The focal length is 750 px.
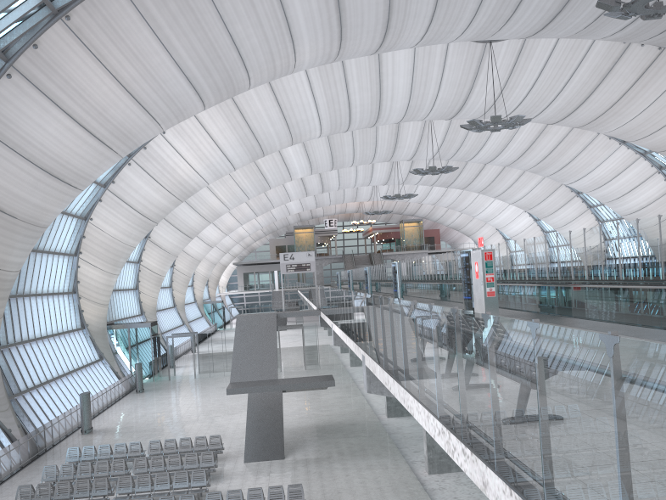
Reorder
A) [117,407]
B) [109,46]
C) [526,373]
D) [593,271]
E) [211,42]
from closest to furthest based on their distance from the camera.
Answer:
[526,373], [593,271], [109,46], [211,42], [117,407]

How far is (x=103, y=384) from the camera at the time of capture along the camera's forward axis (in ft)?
149

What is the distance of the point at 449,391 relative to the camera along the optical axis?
247 inches

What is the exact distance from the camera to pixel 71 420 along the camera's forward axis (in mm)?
35467

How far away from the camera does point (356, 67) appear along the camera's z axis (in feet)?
143

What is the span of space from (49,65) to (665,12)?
66.4ft

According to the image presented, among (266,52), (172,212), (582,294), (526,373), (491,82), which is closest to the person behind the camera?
(526,373)

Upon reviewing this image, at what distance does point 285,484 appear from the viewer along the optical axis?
2347cm

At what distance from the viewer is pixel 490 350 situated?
487cm

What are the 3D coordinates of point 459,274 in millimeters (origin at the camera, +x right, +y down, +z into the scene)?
(5581, 1085, 32951)

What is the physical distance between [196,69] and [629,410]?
2759 cm

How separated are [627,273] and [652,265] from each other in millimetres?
1209

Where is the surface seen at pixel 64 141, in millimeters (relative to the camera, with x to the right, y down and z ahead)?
(-9816, -3965, 28120)

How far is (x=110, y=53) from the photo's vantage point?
26.3 metres

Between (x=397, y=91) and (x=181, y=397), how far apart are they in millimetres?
22349

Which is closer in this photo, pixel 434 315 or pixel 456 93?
pixel 434 315

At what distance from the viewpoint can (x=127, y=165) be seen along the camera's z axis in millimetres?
43704

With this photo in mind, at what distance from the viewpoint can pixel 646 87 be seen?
46337 mm

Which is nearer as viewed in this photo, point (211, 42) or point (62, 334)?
point (211, 42)

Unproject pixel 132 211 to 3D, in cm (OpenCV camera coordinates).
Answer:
(-1213, -231, 4639)

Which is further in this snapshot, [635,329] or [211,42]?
[211,42]

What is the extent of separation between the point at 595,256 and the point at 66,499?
16.7 meters

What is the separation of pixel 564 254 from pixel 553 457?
1726 centimetres
